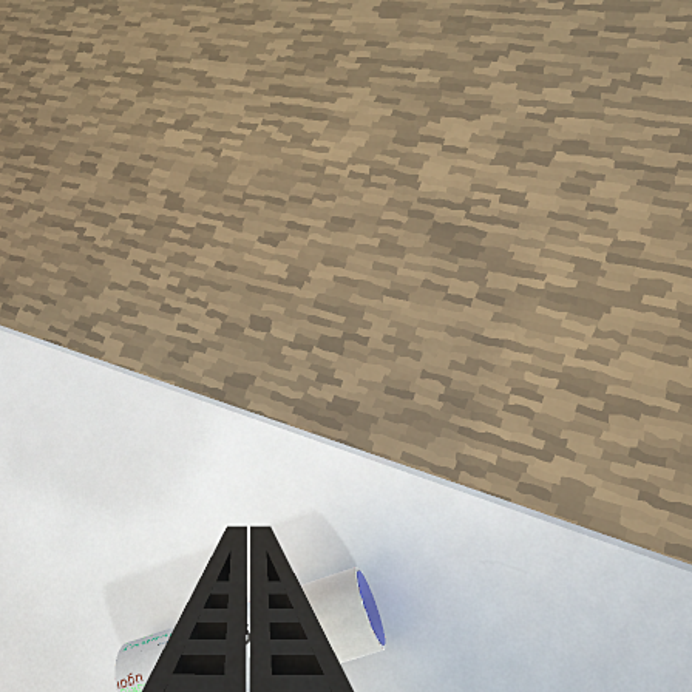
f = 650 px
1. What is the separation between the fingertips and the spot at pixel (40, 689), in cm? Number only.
10.5
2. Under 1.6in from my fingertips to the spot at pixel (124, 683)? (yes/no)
No.
